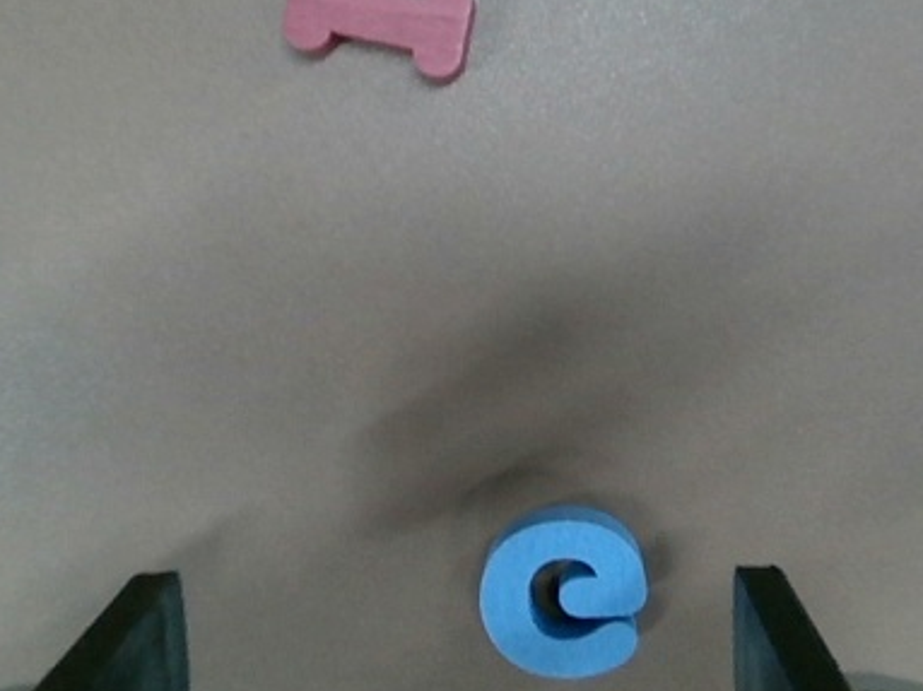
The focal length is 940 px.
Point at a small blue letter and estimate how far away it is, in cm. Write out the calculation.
Location: (584, 639)
Edge pixels: (563, 506), (563, 677)
Span in the image = 677 - 506 = 171 px
Physical span ~ 3.2 cm
Distance from the camera = focal length * physical span / span in the image = 940 * 3.2 / 171 = 17.6 cm
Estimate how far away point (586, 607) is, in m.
0.174
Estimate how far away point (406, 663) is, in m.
0.183
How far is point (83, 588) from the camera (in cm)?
18.1
